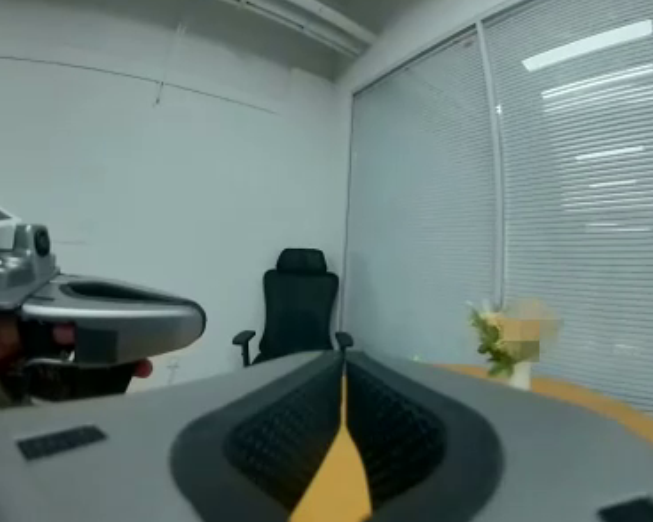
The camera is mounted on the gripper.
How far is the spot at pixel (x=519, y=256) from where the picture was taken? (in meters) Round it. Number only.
1.0
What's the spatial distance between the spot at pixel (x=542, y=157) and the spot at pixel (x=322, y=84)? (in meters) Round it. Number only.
1.9
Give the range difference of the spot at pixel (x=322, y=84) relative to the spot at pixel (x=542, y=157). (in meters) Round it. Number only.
1.2
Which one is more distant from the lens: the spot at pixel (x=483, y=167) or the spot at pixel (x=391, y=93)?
spot at pixel (x=391, y=93)
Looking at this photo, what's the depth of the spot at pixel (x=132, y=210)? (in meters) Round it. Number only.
1.5
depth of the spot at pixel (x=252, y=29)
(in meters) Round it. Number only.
1.7
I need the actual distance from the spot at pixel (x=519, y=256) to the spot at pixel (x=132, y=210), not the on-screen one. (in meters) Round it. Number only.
2.1
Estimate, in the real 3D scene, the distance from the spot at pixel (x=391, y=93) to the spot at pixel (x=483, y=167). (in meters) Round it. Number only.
0.9
